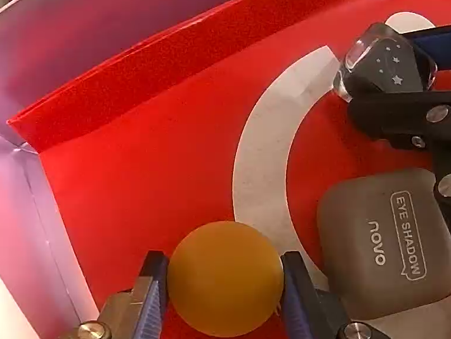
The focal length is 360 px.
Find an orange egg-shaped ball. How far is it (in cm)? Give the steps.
Pixel: (225, 279)
Opposite edges: (214, 221), (235, 336)
Span in pixels = sqrt((235 - 214)^2 + (336 - 221)^2) = 117 px
Physical span: about 3.7 cm
Depth = focal length * physical span / span in pixels = 360 * 3.7 / 117 = 11.4 cm
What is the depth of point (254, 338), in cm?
11.9
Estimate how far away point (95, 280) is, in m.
0.131
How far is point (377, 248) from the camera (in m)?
0.108
